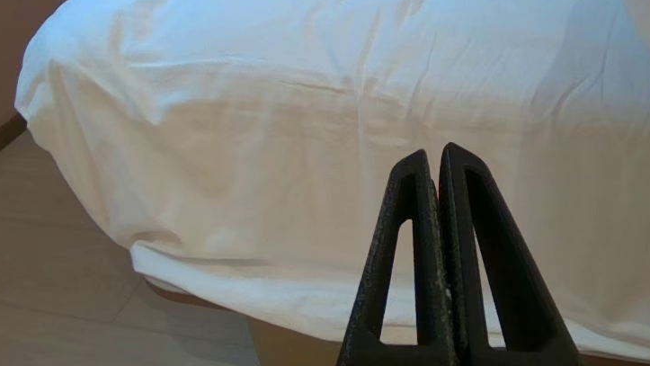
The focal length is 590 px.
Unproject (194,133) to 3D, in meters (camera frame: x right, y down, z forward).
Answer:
(-0.115, -0.044, 0.545)

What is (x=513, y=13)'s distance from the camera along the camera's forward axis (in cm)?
47.2

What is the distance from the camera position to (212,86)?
51.8 cm

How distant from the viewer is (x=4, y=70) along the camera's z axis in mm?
1478

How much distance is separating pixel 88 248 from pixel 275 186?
736 mm

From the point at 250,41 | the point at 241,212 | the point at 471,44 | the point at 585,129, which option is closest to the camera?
the point at 585,129

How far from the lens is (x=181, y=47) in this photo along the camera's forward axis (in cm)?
53.4

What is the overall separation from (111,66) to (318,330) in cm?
30.9

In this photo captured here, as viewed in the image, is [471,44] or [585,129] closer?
[585,129]

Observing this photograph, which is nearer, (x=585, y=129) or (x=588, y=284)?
(x=585, y=129)

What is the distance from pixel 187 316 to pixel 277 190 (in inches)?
20.82

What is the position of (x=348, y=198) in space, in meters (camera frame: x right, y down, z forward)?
(0.023, 0.014, 0.525)

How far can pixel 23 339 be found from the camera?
3.282ft

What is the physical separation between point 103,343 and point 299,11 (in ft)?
2.263

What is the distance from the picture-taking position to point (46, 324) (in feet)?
3.352

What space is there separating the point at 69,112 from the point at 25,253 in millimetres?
698

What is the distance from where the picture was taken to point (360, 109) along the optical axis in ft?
1.557

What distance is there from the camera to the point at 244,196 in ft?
1.847

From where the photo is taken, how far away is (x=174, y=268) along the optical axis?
62.5 cm

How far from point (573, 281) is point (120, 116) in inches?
16.85

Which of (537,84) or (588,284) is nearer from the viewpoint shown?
(537,84)

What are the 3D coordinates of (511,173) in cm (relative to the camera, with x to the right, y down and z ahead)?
(14.8, -0.8, 45.3)

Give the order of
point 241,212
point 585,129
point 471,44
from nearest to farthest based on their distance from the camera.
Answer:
point 585,129
point 471,44
point 241,212
